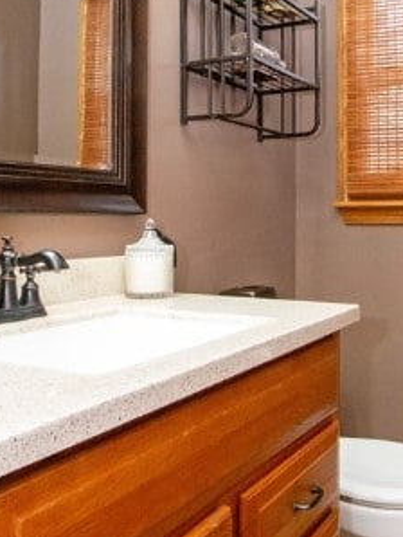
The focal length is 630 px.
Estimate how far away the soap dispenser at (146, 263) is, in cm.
147.9
